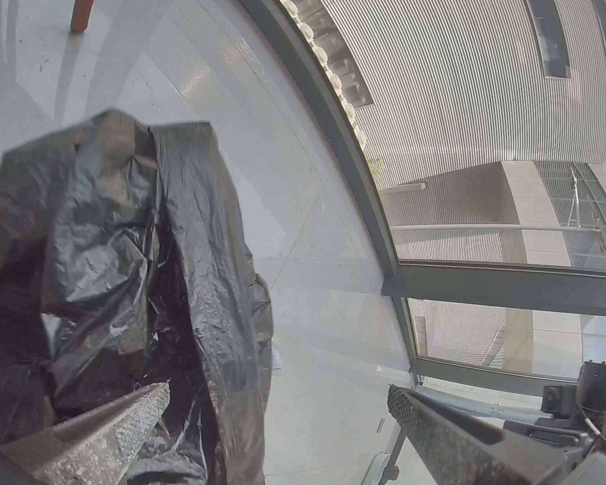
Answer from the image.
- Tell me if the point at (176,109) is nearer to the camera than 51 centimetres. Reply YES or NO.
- YES
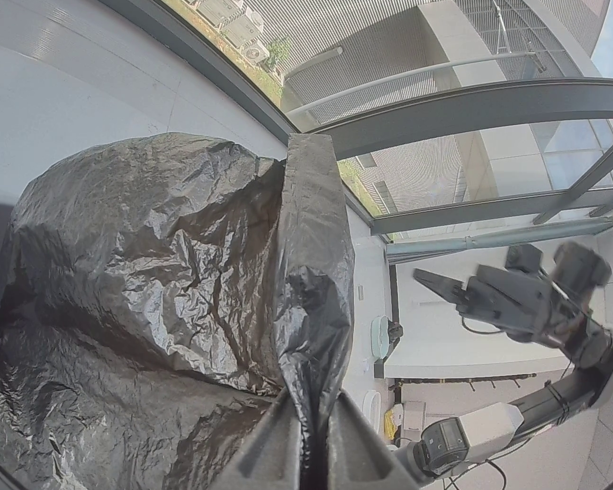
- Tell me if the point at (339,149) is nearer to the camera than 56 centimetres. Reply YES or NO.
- NO
